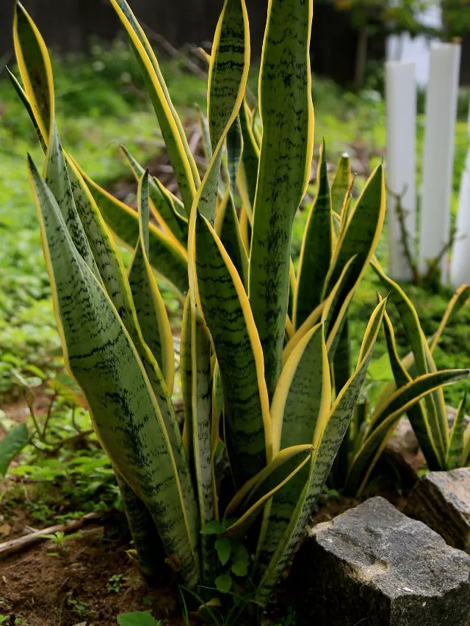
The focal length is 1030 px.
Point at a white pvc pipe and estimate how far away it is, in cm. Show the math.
Pixel: (439, 153)
Edge pixels: (441, 279), (446, 43)
Size in pixels = √((446 − 441)² + (279 − 43)²) = 236 px
Real size ≈ 64.1 cm
Depth = focal length × real size / size in pixels = 1030 × 64.1 / 236 = 279.8 cm
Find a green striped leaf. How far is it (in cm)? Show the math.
Pixel: (117, 387)
Edge pixels: (29, 164), (197, 577)
Size in pixels = √((197 − 29)² + (577 − 164)²) = 446 px
Real size ≈ 61.8 cm
Depth = focal length × real size / size in pixels = 1030 × 61.8 / 446 = 142.7 cm
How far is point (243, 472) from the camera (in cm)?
159.4
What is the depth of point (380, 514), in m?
1.659
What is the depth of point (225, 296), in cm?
145.3
